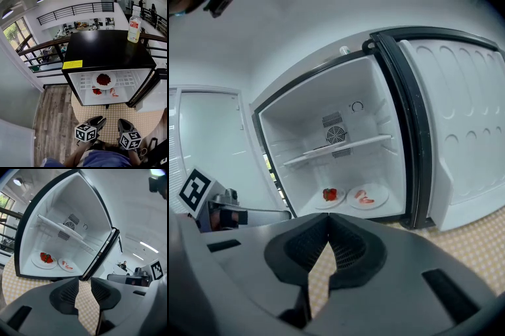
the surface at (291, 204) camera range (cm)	34.1
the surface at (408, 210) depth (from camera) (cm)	22.7
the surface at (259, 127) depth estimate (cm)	26.8
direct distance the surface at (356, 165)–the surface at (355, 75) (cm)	34.0
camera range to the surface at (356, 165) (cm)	44.7
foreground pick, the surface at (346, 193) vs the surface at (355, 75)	surface at (355, 75)
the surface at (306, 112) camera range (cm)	36.0
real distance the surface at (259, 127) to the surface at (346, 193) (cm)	41.9
